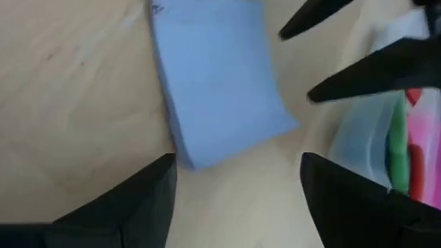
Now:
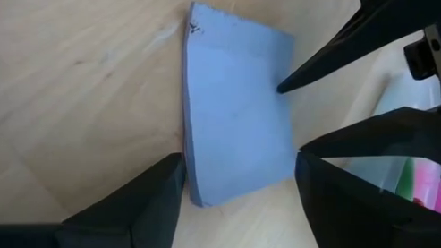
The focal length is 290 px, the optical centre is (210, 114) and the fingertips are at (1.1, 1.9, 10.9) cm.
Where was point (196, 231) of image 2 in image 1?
[191, 191]
